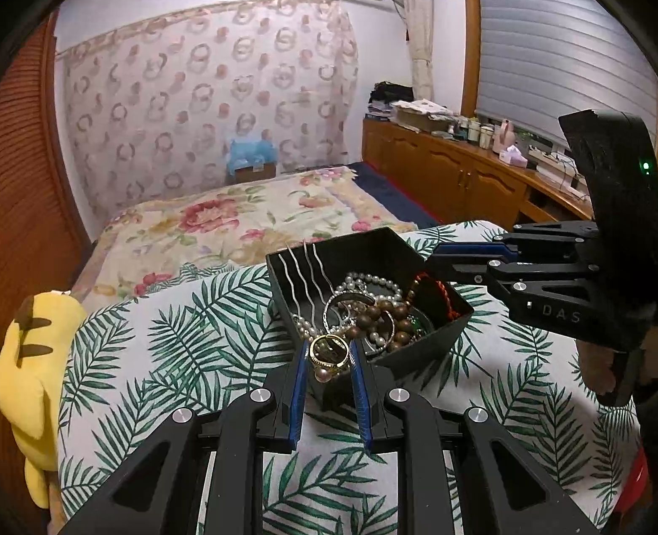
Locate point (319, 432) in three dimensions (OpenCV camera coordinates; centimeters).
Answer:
(-0.7, 11.6, 15.6)

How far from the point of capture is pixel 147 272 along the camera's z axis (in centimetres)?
69.7

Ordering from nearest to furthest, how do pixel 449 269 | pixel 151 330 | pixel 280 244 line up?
pixel 449 269, pixel 151 330, pixel 280 244

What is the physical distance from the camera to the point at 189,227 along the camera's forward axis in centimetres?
93.3

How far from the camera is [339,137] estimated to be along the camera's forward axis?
1.990 m

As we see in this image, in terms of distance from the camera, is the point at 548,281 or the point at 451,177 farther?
the point at 451,177

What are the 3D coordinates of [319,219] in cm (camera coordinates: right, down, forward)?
(-3.7, -17.8, 95.7)

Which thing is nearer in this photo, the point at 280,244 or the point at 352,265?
the point at 352,265

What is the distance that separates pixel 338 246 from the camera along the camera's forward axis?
0.245 m

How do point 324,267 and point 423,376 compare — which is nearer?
point 423,376

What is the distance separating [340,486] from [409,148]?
1901mm

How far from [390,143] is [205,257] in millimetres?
1653

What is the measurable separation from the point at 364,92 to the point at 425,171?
0.963 m

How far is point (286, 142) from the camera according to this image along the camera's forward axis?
6.141 feet

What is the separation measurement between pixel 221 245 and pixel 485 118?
1.919 meters

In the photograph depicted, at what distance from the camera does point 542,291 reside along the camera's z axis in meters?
0.087

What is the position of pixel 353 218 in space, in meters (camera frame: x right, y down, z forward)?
(0.093, -0.186, 0.972)

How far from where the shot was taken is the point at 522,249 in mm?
142

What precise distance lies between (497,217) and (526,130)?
745mm

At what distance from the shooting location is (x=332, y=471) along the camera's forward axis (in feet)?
0.438

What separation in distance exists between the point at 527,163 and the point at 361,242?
1602 millimetres

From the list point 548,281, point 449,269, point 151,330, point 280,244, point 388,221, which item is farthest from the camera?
point 388,221

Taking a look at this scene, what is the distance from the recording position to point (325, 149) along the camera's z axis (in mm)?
2008
